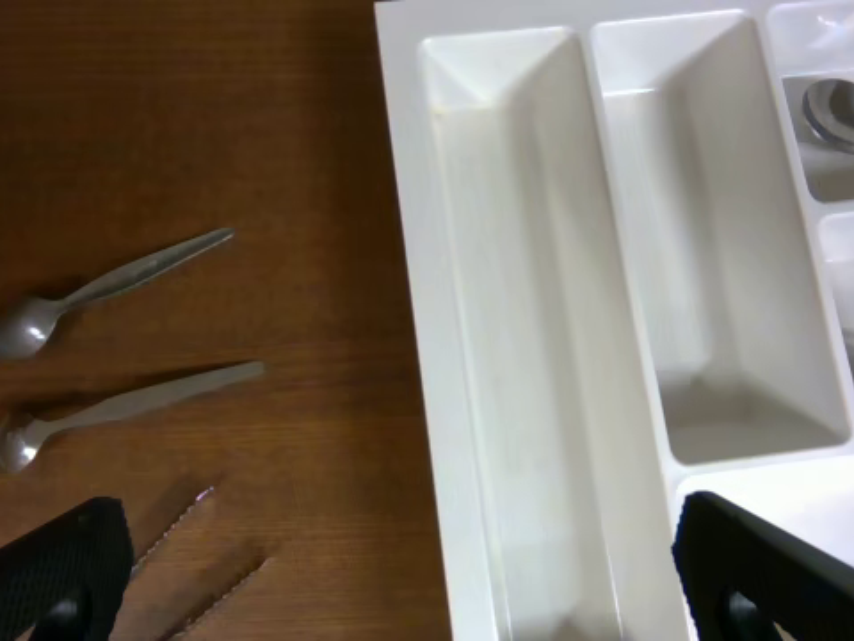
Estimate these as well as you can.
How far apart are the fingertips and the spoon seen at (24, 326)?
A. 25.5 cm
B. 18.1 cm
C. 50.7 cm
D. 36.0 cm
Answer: A
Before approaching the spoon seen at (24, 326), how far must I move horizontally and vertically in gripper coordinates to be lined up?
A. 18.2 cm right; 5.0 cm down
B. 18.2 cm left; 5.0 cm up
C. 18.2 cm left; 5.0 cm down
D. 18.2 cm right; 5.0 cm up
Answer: C
